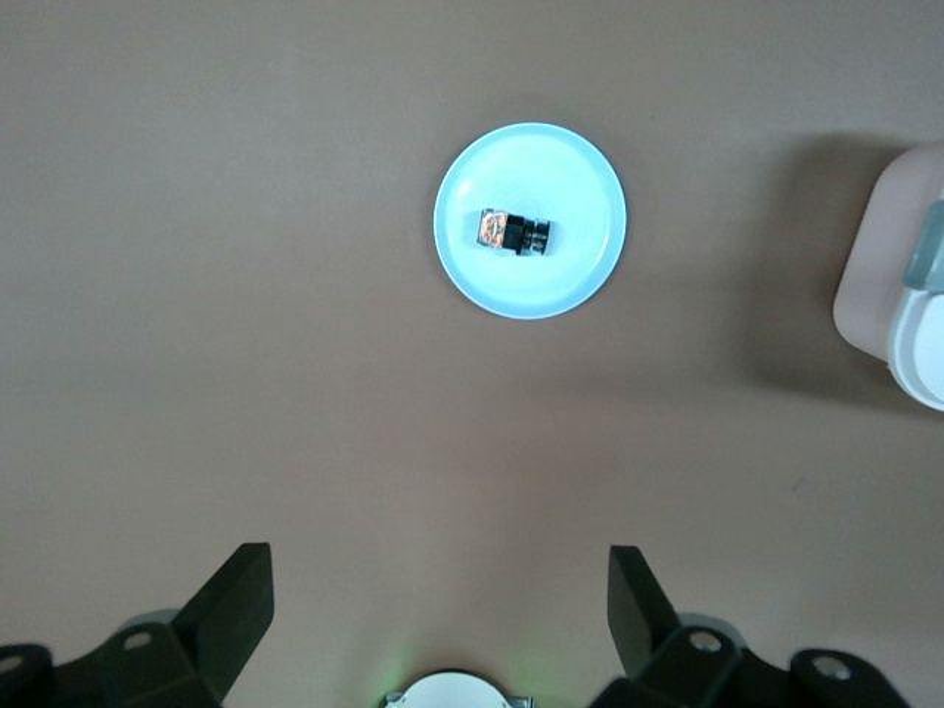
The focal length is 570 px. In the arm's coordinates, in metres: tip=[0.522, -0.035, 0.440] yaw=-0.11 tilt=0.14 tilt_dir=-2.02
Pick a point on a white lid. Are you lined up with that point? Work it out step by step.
White lid: at (916, 342)
Where the gripper would land: (486, 326)
Gap right in the image ≈ 0.332 m
Gap up in the image ≈ 0.010 m (as if seen from straight overhead; perspective puts the point's pixel below the landing spot)
Image right, in the arm's axes = (cos(yaw), sin(yaw)) = (cos(-0.11), sin(-0.11)) = (0.994, -0.110)
Image up, in the arm's axes = (-sin(yaw), cos(yaw)) = (0.110, 0.994)
Move = gap right × image right + gap up × image up = 0.332 × (0.994, -0.110) + 0.010 × (0.110, 0.994) = (0.331, -0.027) m
New position = tip + move = (0.522, -0.035) + (0.331, -0.027) = (0.853, -0.062) m
Length of the move = √(0.331² + (-0.027)²) = 0.332 m
Lined up (within 0.02 m)? 0.332 ≥ 0.02, so no
